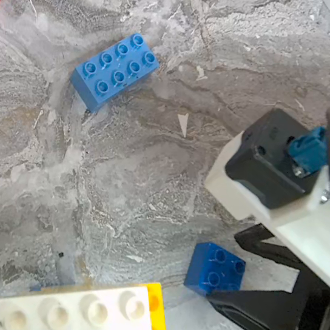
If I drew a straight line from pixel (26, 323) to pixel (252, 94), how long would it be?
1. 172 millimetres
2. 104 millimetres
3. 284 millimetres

3

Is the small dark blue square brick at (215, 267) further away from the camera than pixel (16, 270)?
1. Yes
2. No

1

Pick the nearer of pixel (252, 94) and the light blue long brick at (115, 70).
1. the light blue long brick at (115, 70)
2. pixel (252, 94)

1

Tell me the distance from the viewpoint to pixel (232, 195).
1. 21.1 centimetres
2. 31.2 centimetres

1

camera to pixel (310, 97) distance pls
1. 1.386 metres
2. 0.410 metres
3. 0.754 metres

2

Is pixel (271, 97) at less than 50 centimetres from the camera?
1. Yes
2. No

1

